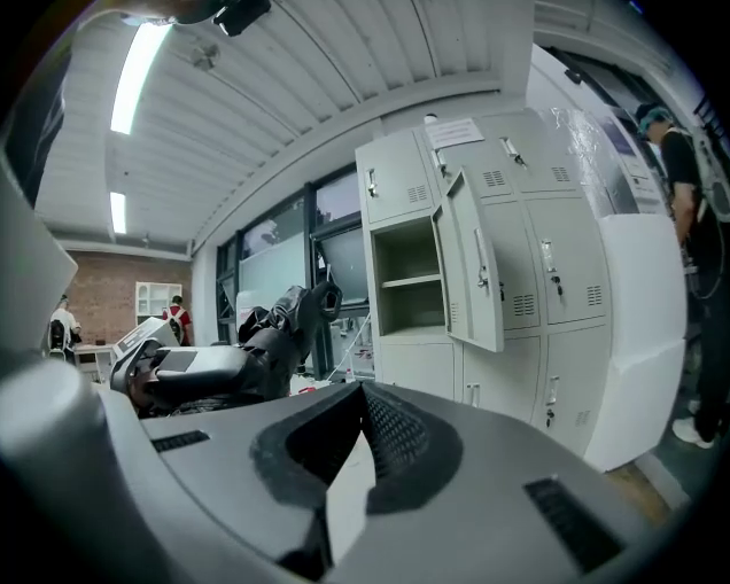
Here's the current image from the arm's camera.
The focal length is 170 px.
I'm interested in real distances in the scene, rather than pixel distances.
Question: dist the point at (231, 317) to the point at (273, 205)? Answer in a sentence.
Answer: They're about 2118 mm apart.

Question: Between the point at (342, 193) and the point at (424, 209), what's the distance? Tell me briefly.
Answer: Close to 1504 mm.

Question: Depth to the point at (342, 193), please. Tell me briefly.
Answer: Roughly 1768 mm.

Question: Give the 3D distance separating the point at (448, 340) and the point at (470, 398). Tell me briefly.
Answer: Around 216 mm, point to point.

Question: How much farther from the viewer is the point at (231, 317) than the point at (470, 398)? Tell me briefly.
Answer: 2254 mm.

